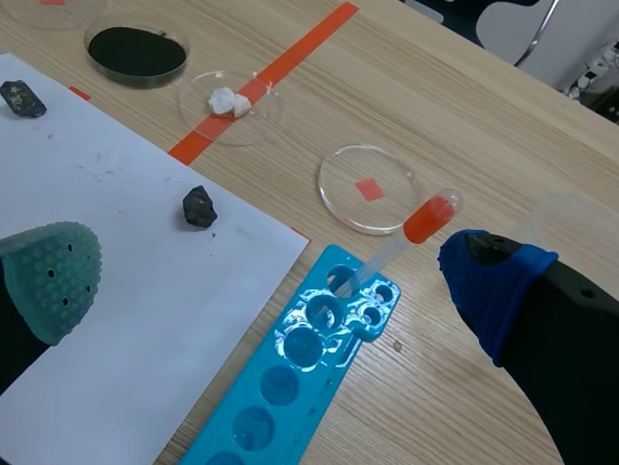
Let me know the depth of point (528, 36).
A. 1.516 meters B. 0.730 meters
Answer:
A
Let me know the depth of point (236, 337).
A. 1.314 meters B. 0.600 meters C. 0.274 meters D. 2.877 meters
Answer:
C
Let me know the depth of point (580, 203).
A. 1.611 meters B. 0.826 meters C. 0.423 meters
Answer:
C
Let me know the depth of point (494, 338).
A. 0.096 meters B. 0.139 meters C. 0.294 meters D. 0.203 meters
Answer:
A
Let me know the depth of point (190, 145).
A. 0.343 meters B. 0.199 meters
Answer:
A
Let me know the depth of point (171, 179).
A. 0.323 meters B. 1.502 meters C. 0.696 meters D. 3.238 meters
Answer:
A
